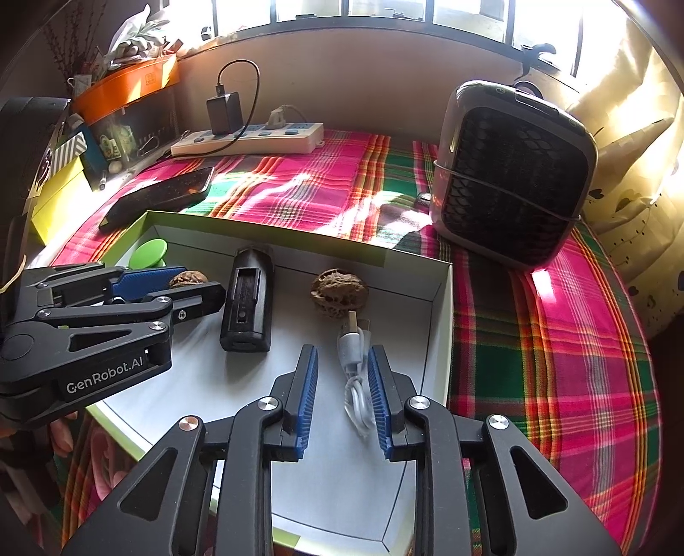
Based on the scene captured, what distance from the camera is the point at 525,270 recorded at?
0.173 metres

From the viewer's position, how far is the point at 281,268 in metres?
0.178

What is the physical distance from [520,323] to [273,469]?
177mm

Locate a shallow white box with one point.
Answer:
[444,300]

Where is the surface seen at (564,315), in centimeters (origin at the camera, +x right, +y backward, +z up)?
(18.3, -15.6, -2.3)

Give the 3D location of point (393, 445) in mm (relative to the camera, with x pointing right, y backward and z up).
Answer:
(16, -65, -46)

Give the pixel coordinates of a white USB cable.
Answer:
(354, 364)

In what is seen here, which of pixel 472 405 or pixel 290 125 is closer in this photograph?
pixel 472 405

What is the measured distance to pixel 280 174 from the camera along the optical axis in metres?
0.278

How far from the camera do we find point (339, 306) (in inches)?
5.42

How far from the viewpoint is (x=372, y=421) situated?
11.5cm

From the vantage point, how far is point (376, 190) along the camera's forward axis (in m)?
0.255

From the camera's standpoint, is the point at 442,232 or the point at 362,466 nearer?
the point at 362,466

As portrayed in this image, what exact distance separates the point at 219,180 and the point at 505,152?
293 mm

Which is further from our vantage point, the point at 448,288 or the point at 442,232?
the point at 442,232

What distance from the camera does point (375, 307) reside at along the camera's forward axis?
15.9 cm

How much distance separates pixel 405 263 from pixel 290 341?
79mm

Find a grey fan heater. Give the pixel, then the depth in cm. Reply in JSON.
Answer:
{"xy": [512, 171], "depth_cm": 13.1}

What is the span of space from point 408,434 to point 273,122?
0.399 meters

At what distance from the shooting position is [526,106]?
0.101m
